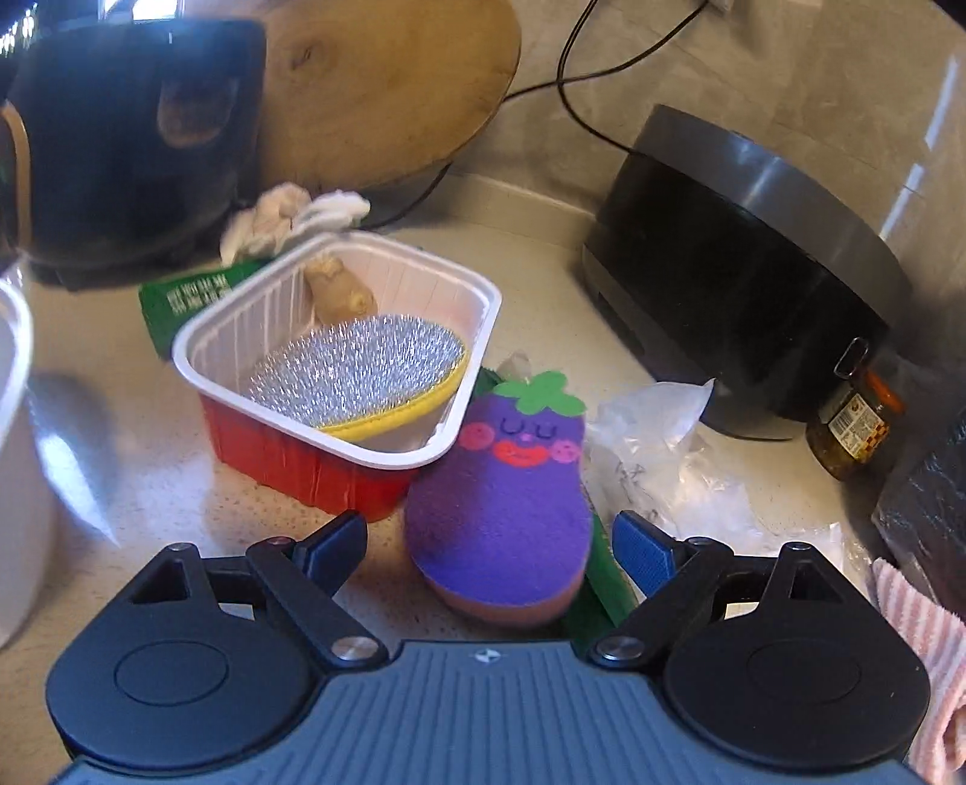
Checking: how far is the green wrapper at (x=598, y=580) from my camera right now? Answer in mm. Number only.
174
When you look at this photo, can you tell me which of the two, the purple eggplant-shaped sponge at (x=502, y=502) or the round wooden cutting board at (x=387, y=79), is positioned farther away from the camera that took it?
round wooden cutting board
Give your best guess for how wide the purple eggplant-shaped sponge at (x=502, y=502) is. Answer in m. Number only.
0.065
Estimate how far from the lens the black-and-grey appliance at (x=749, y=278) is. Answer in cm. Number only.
30.0
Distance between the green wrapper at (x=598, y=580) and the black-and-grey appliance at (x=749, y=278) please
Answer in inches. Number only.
10.5
